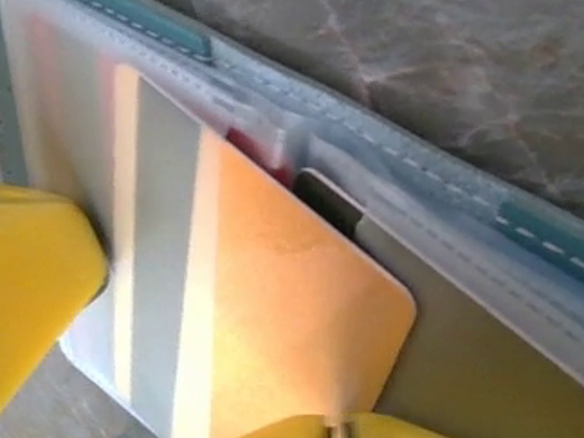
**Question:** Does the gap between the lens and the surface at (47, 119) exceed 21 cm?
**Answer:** no

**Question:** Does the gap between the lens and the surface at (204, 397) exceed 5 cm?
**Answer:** yes

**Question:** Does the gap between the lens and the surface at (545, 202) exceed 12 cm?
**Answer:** no

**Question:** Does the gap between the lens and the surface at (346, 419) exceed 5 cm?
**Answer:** yes

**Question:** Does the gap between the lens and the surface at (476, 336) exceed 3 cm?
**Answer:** yes

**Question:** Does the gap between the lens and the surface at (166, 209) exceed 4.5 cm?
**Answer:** yes

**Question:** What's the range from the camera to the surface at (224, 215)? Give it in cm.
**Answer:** 9.6 cm

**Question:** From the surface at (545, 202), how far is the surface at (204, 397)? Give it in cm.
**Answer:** 7.5 cm

